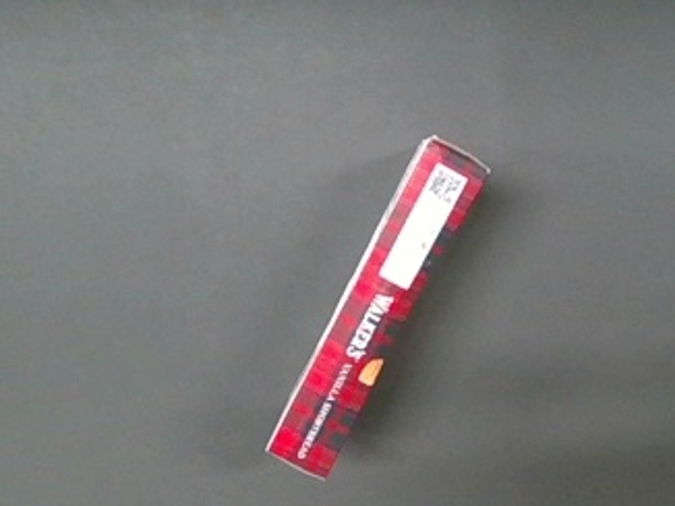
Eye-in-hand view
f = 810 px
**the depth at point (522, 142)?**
~54.4 centimetres

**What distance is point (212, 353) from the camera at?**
~56.8 centimetres

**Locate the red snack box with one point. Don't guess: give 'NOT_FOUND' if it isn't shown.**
(377, 310)

